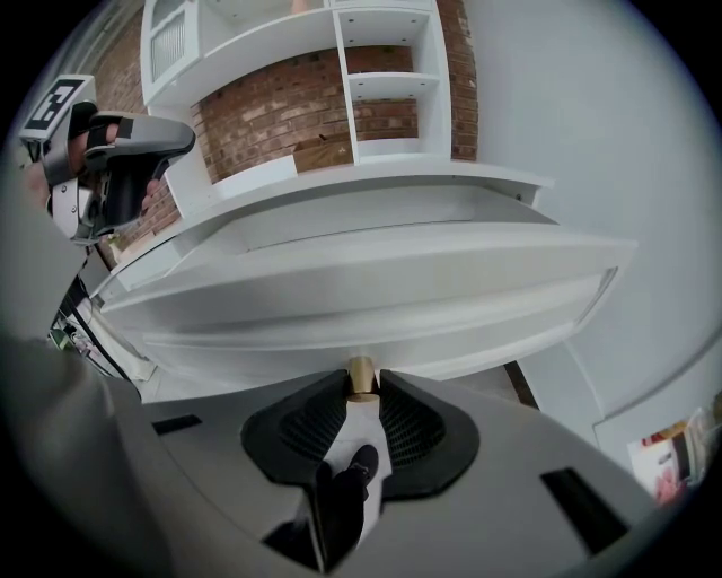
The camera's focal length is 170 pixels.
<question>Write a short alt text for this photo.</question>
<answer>A gripper holds the knob of an open white drawer beneath white shelves set against a brick wall.</answer>
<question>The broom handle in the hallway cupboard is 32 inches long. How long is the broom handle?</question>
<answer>32 inches</answer>
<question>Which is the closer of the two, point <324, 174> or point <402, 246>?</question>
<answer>Point <402, 246>.</answer>
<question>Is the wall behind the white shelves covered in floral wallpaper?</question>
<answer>No, the wall behind the shelves is brick.</answer>
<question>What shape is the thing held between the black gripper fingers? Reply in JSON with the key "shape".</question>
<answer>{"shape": "cylindrical"}</answer>
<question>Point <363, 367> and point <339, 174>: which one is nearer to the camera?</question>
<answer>Point <363, 367>.</answer>
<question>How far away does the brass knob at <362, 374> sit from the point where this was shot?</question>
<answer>About 0.102 m.</answer>
